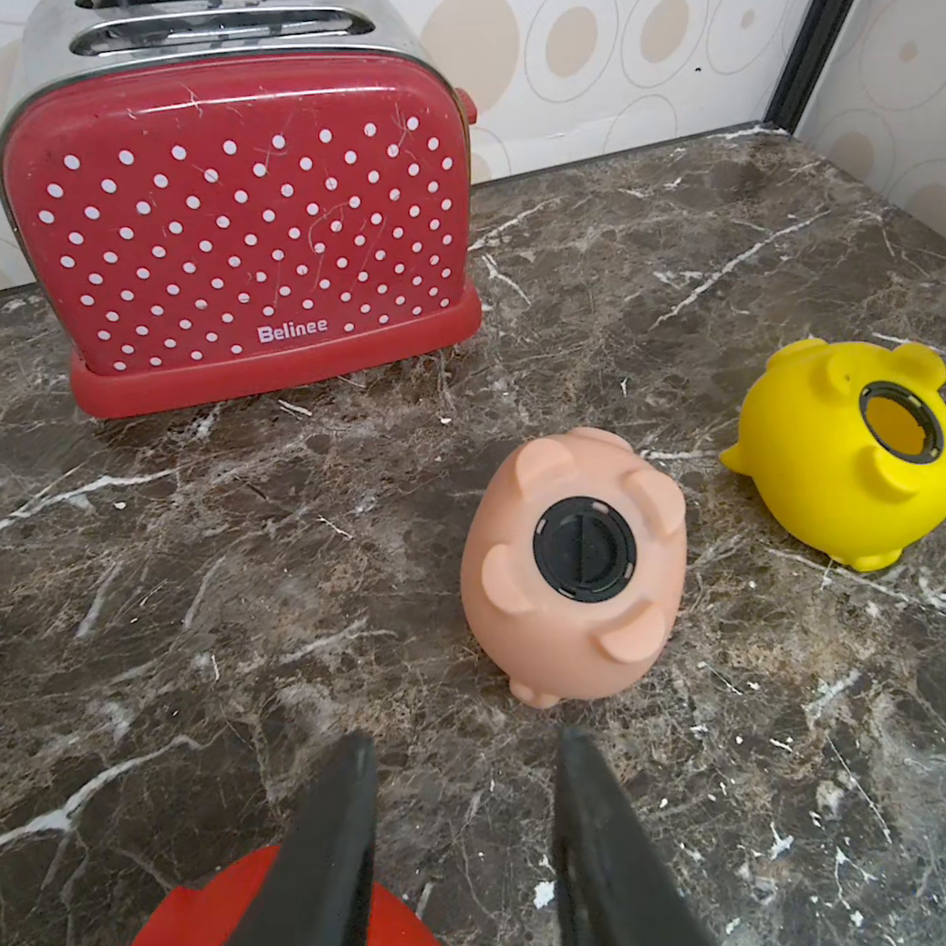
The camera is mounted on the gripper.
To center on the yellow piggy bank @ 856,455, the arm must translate right.
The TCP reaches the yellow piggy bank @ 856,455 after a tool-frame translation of 7.8 inches right, 2.5 inches down and 8.1 inches forward.
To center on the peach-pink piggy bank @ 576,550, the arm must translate right.
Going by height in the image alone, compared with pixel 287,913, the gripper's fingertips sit higher.
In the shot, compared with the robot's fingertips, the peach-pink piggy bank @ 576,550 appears higher.
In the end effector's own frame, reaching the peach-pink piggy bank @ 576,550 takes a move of 1.9 inches right, 3.0 inches down and 5.9 inches forward.
